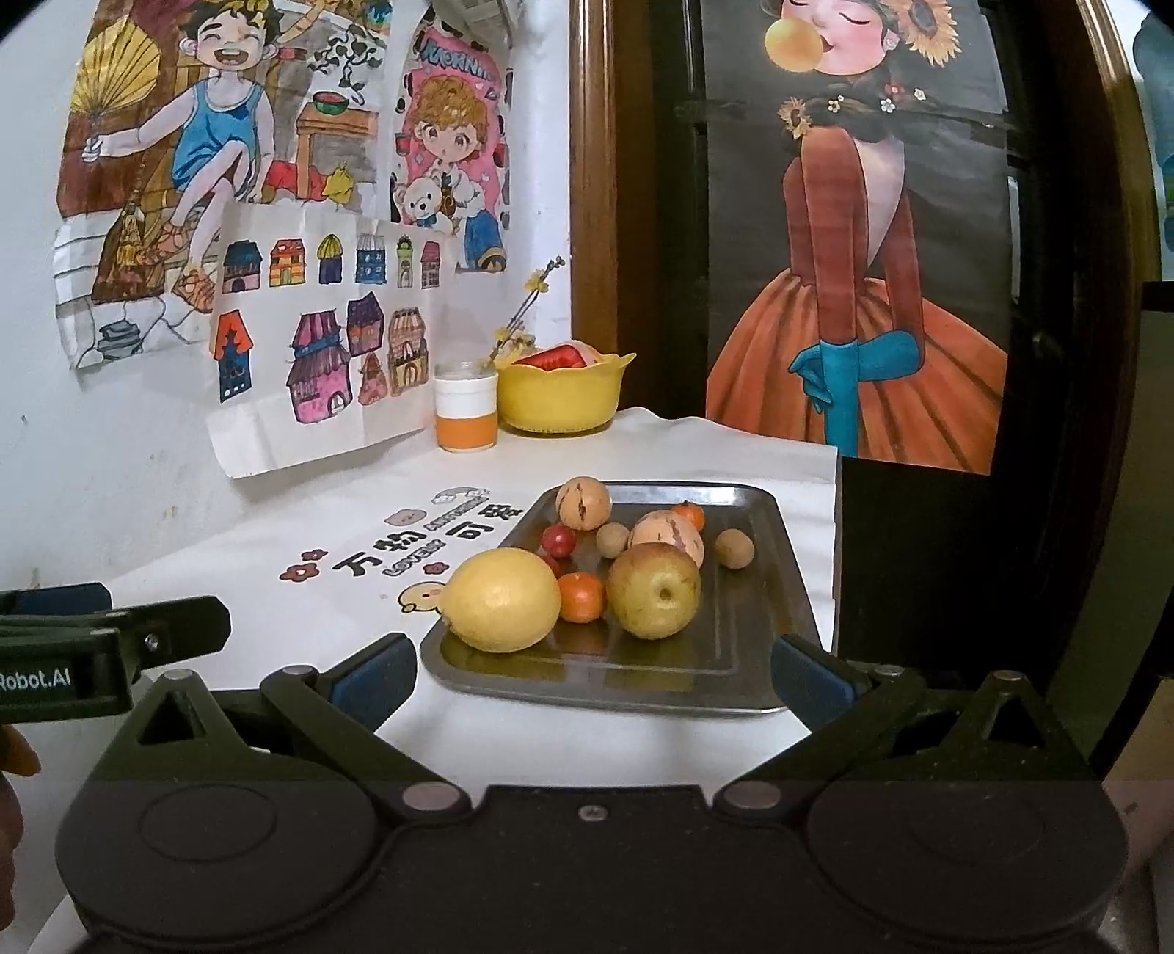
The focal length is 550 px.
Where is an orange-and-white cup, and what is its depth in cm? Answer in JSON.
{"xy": [467, 385], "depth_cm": 63.6}
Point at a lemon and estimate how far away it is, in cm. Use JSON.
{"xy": [503, 601], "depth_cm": 26.4}
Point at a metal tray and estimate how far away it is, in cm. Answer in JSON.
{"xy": [715, 667], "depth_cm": 26.8}
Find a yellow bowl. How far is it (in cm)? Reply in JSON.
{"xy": [564, 398], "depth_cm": 68.8}
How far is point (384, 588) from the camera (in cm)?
35.0
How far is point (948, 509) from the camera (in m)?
0.92
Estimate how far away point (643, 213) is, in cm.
85.9
